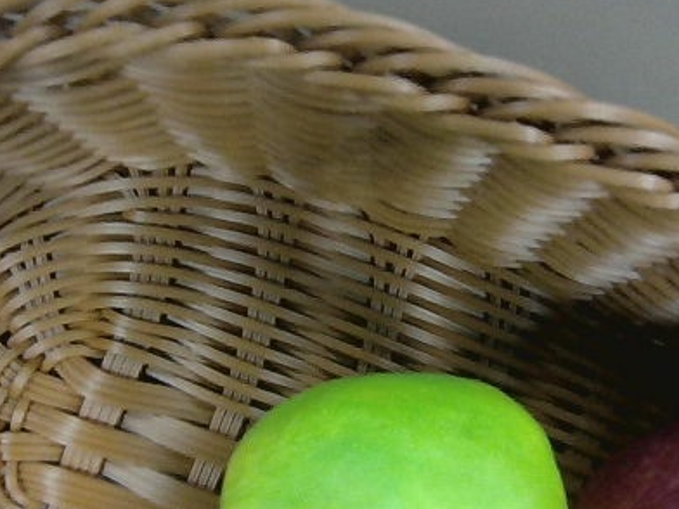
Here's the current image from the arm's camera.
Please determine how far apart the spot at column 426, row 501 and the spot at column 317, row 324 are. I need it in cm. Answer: 6.9 cm or so.
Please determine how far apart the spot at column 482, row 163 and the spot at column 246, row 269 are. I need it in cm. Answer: 7.5 cm or so.
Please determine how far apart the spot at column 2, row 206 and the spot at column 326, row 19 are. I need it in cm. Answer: 10.3 cm or so.
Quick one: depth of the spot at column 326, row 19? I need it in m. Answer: I'd say 0.152 m.
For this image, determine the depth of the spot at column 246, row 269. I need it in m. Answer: About 0.217 m from the camera.
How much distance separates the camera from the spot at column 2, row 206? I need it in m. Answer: Roughly 0.203 m.
